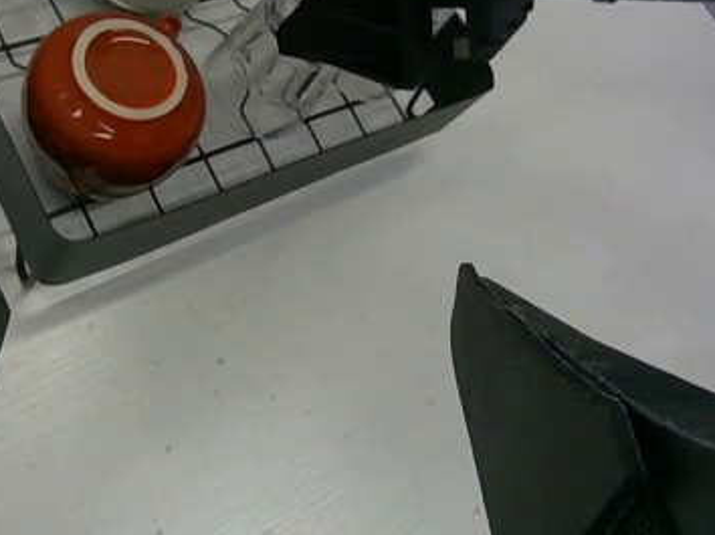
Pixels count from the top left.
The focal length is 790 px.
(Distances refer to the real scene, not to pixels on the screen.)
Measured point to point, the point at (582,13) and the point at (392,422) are 40.9 cm apart.
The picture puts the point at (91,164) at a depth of 32.1 cm.
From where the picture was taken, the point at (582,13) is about 66.2 cm away.
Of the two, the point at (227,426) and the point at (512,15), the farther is the point at (227,426).
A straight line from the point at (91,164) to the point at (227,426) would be 14.3 cm long.
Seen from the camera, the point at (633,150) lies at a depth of 62.5 cm.
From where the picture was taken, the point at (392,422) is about 43.2 cm away.
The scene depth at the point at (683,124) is 67.4 cm.
